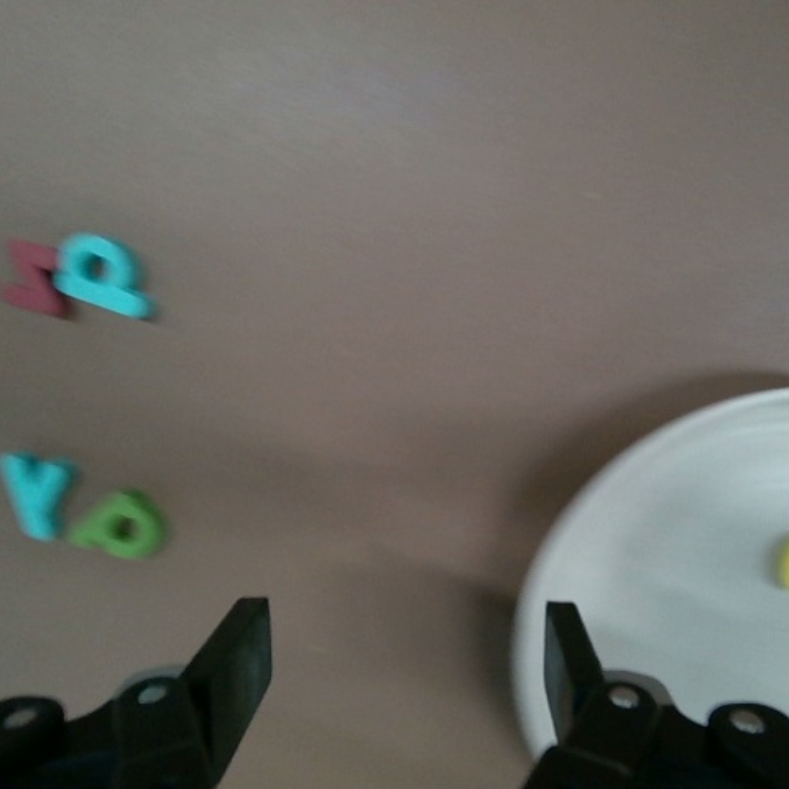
how much further does the gripper need to advance to be level with the beige plate at (697, 477)
A: 6.8 centimetres B: 12.4 centimetres
A
What two moves in the plane perpendicular to the gripper's axis would put the TCP in line with the beige plate at (697, 477)?
A: left by 10.0 centimetres and down by 2.3 centimetres B: left by 10.0 centimetres and up by 2.3 centimetres C: right by 10.0 centimetres and down by 2.3 centimetres D: right by 10.0 centimetres and up by 2.3 centimetres
D
